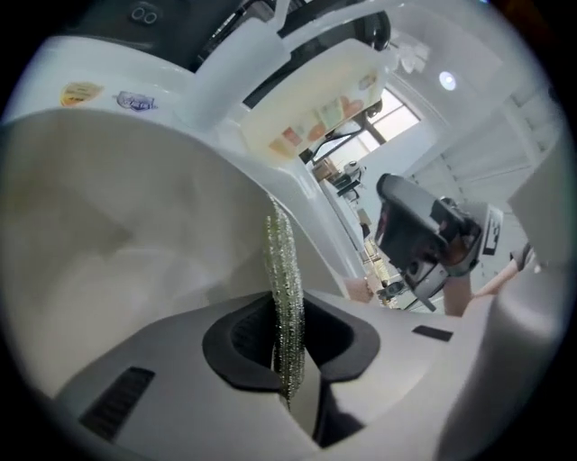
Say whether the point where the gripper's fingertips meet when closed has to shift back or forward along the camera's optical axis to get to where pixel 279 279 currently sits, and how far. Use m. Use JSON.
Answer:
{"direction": "back", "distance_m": 0.029}

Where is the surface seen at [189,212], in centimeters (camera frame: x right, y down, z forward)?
(-9.8, -1.4, 12.0)

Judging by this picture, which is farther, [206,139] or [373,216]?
[373,216]

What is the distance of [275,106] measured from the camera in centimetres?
13.8

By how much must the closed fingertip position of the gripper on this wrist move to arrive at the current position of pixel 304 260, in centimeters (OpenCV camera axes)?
(1.1, -1.6, 3.4)

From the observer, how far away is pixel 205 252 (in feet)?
0.432

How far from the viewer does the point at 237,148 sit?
14.9 cm

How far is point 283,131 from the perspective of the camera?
15.4 centimetres

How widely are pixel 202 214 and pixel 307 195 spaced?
0.646ft

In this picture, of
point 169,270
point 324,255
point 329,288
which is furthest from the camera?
point 324,255

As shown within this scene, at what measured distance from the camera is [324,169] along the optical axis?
367.9cm

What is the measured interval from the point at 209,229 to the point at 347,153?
506.3 cm

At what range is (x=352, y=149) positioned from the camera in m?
3.933

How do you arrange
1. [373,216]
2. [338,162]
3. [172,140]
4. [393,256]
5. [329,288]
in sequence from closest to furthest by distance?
1. [172,140]
2. [329,288]
3. [393,256]
4. [373,216]
5. [338,162]

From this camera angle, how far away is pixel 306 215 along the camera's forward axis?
9.40 inches

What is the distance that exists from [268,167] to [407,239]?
0.226 m

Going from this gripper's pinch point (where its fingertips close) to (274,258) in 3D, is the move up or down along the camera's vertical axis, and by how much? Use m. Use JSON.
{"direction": "up", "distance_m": 0.033}

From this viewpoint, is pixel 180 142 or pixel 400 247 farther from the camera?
pixel 400 247

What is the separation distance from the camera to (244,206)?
13.8 centimetres

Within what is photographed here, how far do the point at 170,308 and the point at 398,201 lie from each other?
239 mm

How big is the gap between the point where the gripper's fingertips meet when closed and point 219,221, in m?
0.102

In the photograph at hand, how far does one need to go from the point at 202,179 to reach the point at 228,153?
0.045 metres

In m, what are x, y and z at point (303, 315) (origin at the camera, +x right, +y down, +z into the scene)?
(0.011, 0.060, 0.081)

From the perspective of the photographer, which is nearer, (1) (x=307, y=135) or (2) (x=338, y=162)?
(1) (x=307, y=135)

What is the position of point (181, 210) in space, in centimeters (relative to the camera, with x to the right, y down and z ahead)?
(-10.5, -1.6, 11.5)

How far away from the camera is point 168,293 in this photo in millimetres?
94

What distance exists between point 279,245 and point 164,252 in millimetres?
116
